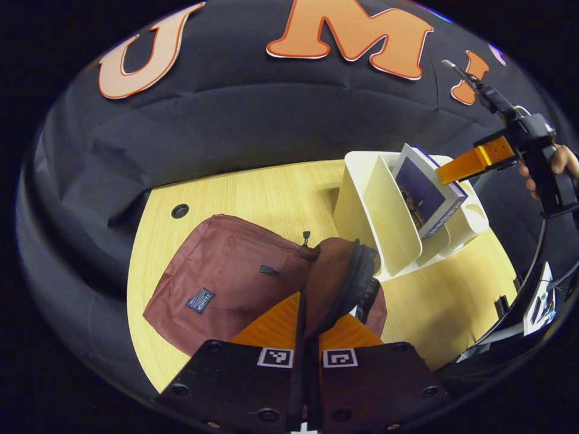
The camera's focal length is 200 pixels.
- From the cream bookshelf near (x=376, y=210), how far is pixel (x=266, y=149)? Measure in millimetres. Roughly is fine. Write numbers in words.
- three hundred thirty-seven millimetres
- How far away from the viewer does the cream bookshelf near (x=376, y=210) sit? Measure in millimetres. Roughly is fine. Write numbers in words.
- four hundred eight millimetres
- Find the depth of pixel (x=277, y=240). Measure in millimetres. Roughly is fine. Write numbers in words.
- three hundred sixty-three millimetres
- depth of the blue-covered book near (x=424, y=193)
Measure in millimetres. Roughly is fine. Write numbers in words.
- two hundred seventy-four millimetres
